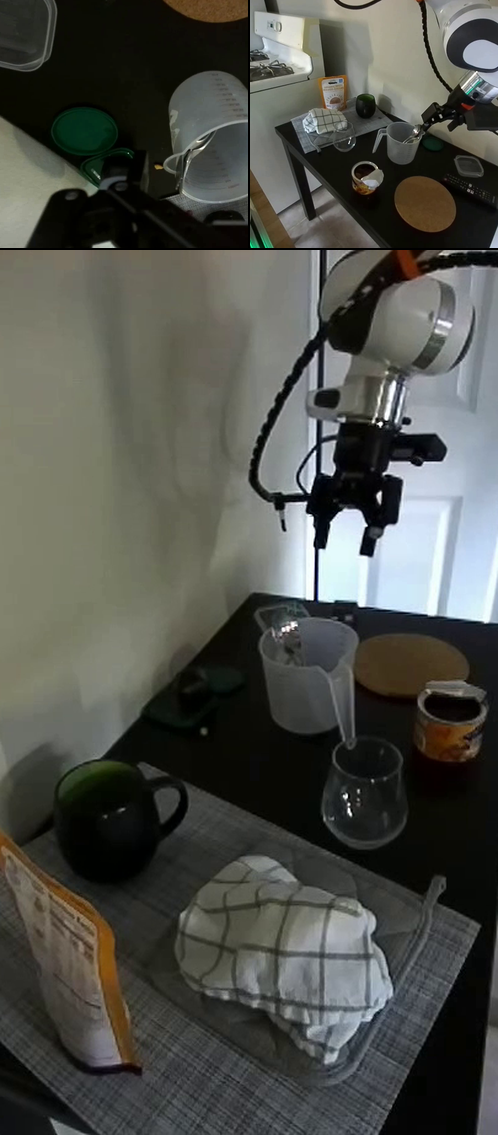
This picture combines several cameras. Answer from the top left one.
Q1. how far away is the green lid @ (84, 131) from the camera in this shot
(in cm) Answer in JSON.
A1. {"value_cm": 38.9}

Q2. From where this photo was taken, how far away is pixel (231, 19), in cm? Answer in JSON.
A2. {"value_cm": 28.3}

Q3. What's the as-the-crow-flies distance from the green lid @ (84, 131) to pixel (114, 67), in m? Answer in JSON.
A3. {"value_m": 0.108}

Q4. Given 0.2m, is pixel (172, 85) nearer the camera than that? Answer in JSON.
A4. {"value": false}

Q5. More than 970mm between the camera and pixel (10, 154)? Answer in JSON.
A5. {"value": false}

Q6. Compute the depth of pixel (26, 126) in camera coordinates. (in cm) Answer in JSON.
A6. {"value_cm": 37.7}

